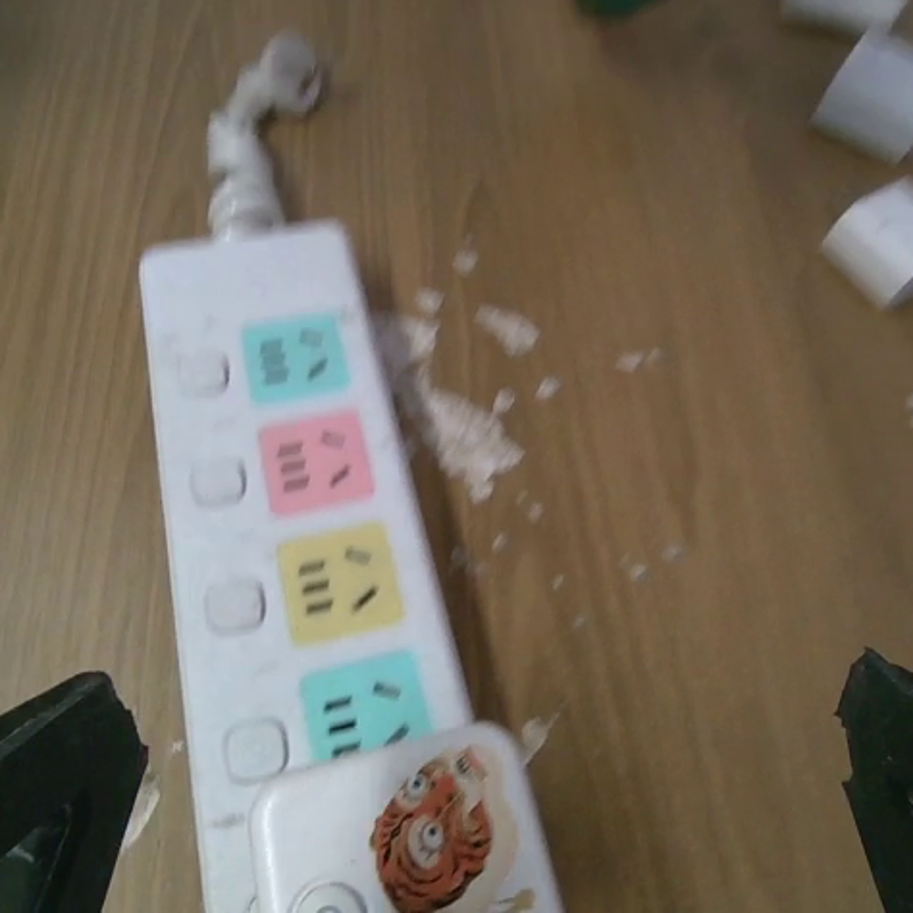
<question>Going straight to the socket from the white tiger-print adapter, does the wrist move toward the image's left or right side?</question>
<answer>Left</answer>
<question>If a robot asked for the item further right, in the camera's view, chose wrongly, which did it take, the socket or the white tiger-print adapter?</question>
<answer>The socket</answer>
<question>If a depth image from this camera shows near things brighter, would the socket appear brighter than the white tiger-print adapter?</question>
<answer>No</answer>
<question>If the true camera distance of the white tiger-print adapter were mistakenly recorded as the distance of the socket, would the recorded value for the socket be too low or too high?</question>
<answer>Too low</answer>
